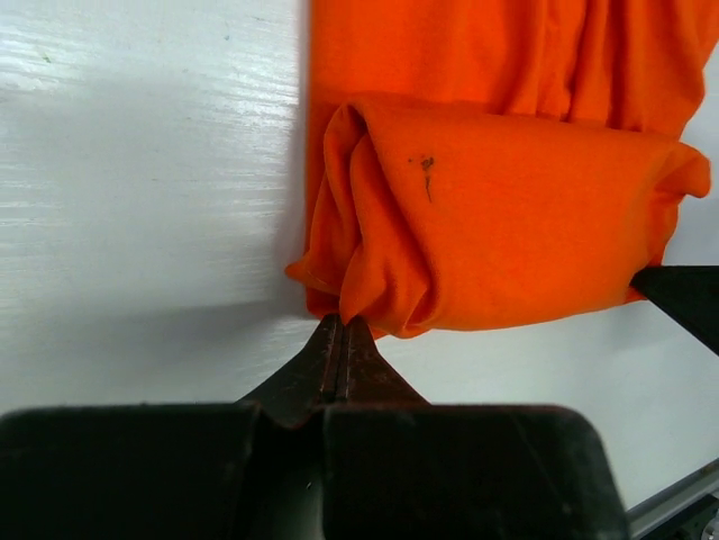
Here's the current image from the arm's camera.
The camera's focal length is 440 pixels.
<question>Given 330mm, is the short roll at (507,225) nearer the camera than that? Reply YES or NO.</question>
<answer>YES</answer>
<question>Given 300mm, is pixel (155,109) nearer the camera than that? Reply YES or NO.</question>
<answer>YES</answer>
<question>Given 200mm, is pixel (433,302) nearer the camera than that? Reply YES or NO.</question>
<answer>YES</answer>
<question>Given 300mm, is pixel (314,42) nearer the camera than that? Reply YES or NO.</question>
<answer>YES</answer>
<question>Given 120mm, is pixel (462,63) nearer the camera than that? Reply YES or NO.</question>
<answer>NO</answer>
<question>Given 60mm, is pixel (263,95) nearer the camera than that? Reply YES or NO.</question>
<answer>NO</answer>
